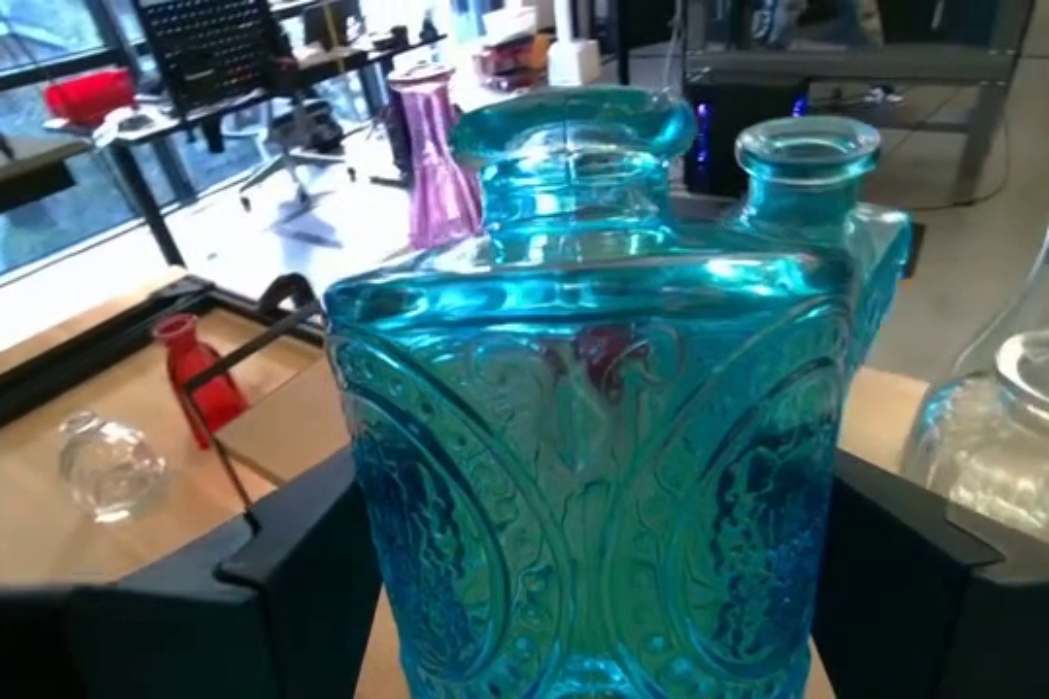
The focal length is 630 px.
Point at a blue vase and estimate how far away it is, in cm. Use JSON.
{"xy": [591, 360], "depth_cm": 6.2}
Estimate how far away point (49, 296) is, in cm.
289.4
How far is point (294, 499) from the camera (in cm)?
7.7
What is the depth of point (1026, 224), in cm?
231.0
